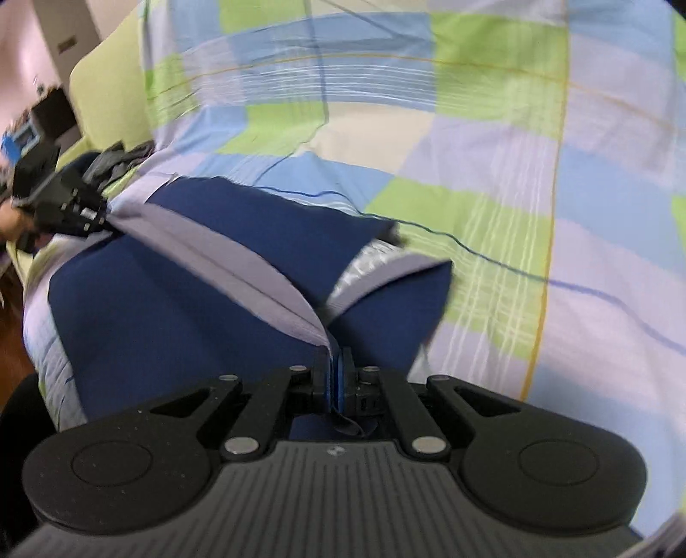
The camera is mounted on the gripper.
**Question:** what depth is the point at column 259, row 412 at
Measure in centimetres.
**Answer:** 7.1cm

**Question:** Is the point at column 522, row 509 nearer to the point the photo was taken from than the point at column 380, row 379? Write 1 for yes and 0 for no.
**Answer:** 1

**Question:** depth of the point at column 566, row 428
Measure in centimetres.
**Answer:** 5.3cm

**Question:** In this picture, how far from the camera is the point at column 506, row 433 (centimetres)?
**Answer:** 5.6cm

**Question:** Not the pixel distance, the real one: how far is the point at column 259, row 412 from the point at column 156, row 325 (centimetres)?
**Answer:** 16.2cm

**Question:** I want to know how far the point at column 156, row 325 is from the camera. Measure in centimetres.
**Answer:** 19.4cm

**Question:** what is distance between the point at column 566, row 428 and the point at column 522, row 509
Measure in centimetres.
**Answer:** 2.7cm

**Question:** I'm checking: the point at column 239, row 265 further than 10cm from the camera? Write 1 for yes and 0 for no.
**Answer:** 1

